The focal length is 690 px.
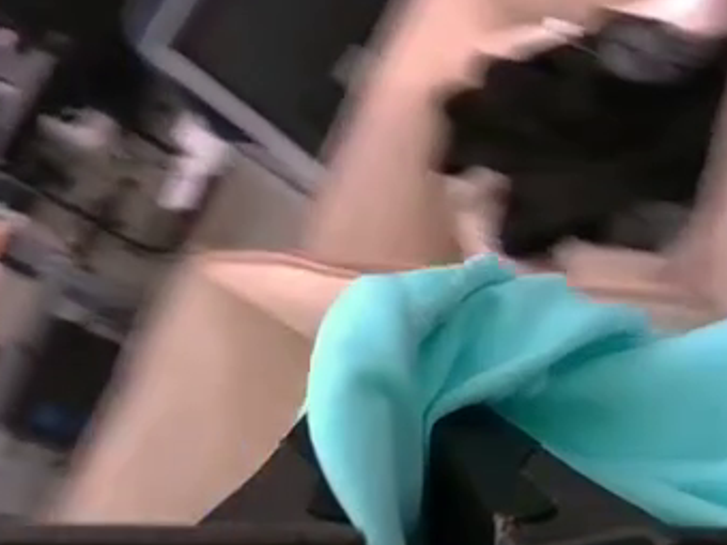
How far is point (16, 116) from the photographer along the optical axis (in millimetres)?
2904

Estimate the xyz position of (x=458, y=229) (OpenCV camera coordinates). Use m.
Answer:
(0.072, -0.032, 0.536)

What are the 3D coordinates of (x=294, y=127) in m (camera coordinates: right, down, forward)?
(-0.136, -0.280, 1.337)

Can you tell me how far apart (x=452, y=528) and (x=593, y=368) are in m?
0.042

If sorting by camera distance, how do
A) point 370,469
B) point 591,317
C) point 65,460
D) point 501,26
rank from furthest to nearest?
point 65,460, point 501,26, point 591,317, point 370,469

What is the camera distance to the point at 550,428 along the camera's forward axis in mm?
104

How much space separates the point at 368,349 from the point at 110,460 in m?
0.469

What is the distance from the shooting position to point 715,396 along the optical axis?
0.360 feet

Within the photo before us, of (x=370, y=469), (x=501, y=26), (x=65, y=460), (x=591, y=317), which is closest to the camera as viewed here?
(x=370, y=469)

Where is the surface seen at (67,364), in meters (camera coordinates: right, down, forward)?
(-1.135, 0.352, 2.568)

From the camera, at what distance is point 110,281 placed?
2.935 metres

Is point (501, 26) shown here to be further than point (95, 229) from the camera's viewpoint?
No

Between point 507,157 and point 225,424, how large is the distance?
0.296 metres

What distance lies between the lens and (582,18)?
55.4cm

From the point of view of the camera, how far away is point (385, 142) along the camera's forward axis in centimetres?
51.5

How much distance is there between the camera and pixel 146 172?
3.210m

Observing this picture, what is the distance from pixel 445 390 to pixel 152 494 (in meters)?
0.476

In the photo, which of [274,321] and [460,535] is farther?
[274,321]

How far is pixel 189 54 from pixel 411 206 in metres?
0.812

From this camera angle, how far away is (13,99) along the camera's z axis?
2912 mm

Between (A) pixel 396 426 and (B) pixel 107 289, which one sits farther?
(B) pixel 107 289

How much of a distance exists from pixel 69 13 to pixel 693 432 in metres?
3.421

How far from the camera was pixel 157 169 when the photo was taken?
3.232 metres
